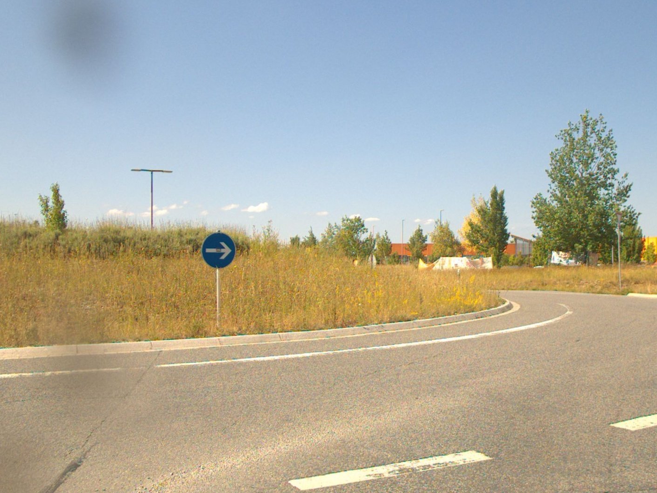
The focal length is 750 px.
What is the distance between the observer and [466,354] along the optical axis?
10204 millimetres

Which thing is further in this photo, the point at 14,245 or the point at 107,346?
the point at 14,245

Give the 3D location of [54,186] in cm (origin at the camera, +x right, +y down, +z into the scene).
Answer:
(-728, -152, 2030)

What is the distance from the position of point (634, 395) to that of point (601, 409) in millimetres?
862

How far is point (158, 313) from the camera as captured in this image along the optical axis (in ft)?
44.5

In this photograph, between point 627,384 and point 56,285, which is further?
point 56,285

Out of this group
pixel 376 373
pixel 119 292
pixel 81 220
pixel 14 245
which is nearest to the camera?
pixel 376 373

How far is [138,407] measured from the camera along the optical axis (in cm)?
704

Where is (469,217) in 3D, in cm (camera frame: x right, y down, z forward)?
(1459, -280, 7733)

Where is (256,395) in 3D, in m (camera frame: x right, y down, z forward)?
(-0.71, 1.42, 7.58)

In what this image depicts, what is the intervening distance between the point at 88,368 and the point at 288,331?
3757mm

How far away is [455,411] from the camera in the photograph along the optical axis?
680cm

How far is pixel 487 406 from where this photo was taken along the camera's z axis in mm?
6987

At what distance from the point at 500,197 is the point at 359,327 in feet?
157

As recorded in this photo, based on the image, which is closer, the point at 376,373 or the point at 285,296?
the point at 376,373

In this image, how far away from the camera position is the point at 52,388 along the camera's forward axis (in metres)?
7.93

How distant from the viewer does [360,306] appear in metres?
14.5

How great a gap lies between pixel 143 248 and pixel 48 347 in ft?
23.7

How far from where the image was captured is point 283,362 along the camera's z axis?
9.70 m

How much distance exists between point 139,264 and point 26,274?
2.35 m

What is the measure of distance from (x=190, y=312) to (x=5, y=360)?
4355 millimetres

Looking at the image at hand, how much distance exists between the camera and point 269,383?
321 inches

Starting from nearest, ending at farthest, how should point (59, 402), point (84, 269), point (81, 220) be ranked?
point (59, 402) → point (84, 269) → point (81, 220)
